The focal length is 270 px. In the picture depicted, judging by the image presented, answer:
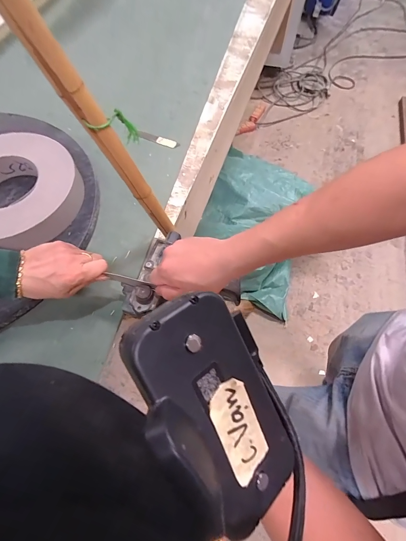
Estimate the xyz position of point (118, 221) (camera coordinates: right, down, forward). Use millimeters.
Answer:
(-152, -88, 487)

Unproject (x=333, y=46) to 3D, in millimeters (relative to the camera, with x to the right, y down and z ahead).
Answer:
(1041, -1788, 2154)

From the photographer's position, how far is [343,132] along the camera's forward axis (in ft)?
5.736

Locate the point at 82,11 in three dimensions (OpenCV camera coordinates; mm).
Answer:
(-414, -892, 928)

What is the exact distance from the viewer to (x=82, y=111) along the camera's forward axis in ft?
0.806

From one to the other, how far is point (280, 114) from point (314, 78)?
46.4 cm

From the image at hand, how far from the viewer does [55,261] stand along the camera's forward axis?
34.2 centimetres

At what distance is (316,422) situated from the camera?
432mm

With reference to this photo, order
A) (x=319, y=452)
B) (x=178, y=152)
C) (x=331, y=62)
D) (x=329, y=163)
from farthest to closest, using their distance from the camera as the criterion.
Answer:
(x=331, y=62)
(x=329, y=163)
(x=178, y=152)
(x=319, y=452)

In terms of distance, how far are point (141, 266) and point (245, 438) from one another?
14.13 inches

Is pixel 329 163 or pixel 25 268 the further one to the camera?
pixel 329 163

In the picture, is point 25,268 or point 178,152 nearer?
point 25,268

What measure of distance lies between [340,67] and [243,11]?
1.728 metres

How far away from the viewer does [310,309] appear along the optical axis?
1224 mm

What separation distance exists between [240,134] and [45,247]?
1.678m

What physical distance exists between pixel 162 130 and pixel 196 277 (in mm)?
425

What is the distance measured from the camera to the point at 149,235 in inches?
18.68

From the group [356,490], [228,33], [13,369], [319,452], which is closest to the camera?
[13,369]

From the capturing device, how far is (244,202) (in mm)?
1145

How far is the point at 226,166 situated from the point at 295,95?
115.3 centimetres

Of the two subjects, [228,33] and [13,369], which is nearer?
[13,369]

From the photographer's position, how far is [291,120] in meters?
1.796

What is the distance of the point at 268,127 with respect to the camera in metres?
1.750
